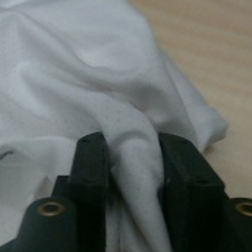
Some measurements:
Quick one: depth of point (207,199), in inches? Reply in plain English. It's 3.0 in away.
Any idea how far point (106,28) is from point (172,6), in inches? Reply in plain English. approx 2.1 in
Can you tell how far point (205,91) is from the camera, in inches? Reply in plain English. It's about 6.0 in away.
Camera-to-point (236,110) range, in inches? Reply in plain English. 5.9 in.
Which is closer: point (0,229), point (214,46)? Reply in plain English. Looks like point (0,229).
Estimate the real-world distance between point (214,46) and point (236,110). Use inches. Reply in plain English. Just about 1.4 in.
